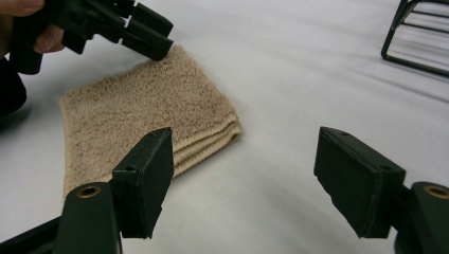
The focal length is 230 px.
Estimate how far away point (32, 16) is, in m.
0.185
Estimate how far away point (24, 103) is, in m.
0.258
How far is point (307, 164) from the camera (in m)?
0.153
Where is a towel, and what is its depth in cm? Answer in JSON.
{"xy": [161, 95], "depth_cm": 20.2}
